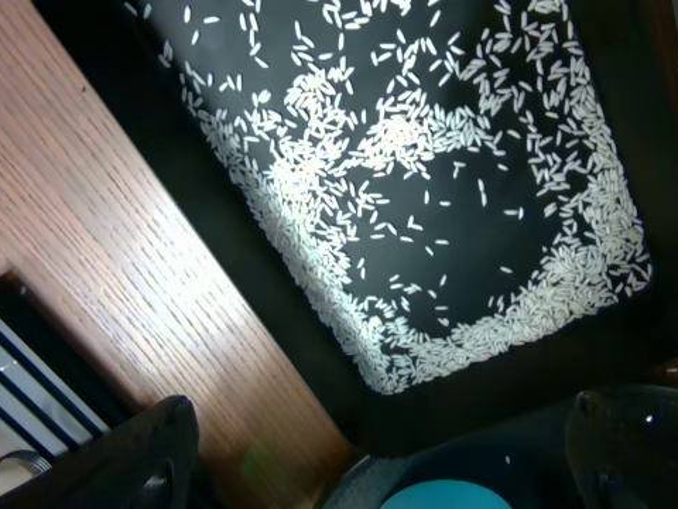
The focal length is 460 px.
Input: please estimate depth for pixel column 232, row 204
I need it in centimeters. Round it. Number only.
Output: 22
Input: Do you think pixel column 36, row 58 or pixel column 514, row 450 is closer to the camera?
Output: pixel column 36, row 58
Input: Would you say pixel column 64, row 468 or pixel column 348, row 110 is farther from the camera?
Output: pixel column 348, row 110
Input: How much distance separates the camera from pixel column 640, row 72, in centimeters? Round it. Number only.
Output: 17
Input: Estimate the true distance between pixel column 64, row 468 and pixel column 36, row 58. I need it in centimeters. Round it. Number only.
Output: 21
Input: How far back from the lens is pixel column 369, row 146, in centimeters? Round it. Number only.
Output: 21
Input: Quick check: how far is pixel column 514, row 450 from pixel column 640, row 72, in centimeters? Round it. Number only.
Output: 21
